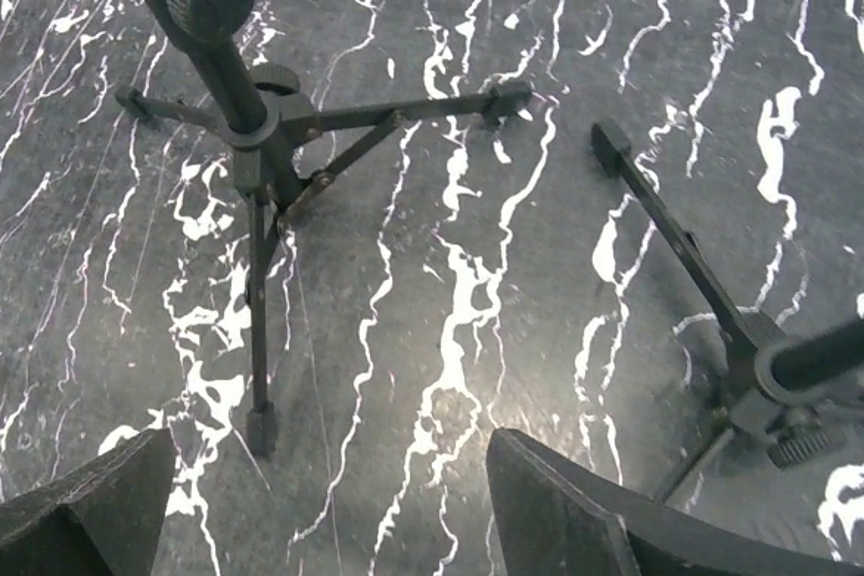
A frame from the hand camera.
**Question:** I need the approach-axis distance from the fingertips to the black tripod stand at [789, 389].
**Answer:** 36 mm

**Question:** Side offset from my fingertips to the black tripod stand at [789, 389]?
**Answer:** 150 mm right

